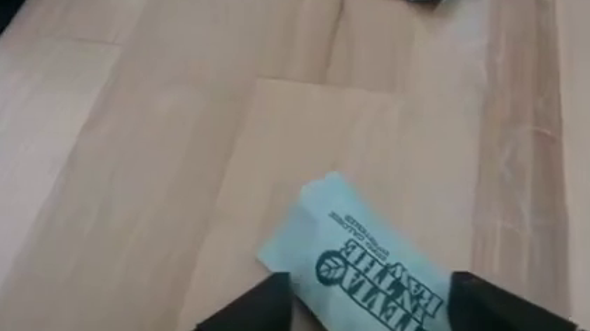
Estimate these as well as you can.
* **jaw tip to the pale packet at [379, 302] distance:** 1.6 centimeters
